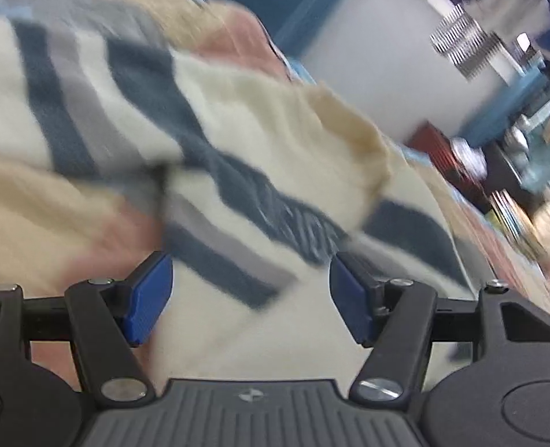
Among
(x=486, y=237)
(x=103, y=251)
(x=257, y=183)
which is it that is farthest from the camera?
(x=486, y=237)

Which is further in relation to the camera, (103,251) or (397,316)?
(103,251)

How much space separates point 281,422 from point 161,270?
0.081 meters

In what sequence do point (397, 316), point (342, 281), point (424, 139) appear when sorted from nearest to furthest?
1. point (397, 316)
2. point (342, 281)
3. point (424, 139)

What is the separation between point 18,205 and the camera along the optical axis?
0.779 feet

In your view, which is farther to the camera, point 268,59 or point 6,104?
point 268,59

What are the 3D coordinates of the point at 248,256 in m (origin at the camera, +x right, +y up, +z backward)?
(-0.021, -0.026, -0.342)

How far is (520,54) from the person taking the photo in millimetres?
1638

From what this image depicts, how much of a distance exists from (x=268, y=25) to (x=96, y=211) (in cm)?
129.5

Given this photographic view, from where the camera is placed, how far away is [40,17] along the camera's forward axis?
1.238ft

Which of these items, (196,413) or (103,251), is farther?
(103,251)

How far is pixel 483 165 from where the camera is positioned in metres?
2.204

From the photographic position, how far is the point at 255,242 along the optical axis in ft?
1.188

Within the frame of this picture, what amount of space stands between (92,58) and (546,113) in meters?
1.902

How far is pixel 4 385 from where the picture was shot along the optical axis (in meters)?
0.058

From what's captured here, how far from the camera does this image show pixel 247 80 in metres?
0.531

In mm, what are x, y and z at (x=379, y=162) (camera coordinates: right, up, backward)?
(153, 86, -622)

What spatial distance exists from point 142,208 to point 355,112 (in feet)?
1.338

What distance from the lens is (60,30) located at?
342mm

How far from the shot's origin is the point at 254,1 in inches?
52.84

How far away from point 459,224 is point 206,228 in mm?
550

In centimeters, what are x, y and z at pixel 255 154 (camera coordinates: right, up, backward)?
(-2.1, 7.4, -46.7)

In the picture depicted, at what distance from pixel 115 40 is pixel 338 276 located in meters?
0.372
